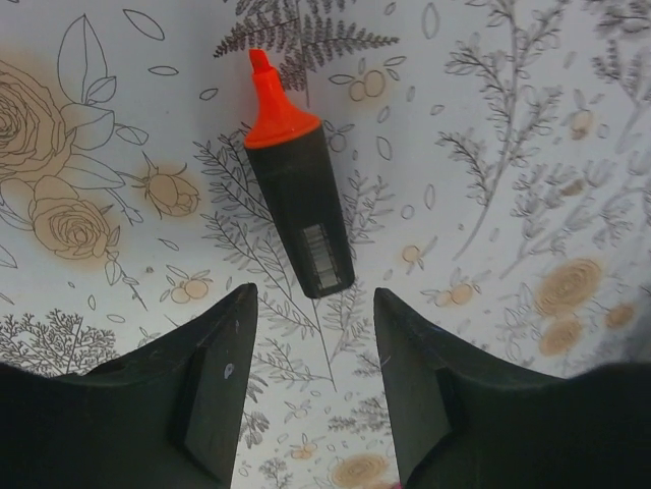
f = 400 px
1. which way from the orange cap at column 281, row 122 is the gripper in the image, left or right?
A: left
B: right
B
2. Relative to the orange cap at column 281, row 122, how far left/right, up/down and forward/back is the black marker at column 286, row 145, using the camera's directions? [centimeters]
right 0.1 cm, down 0.7 cm, forward 0.2 cm
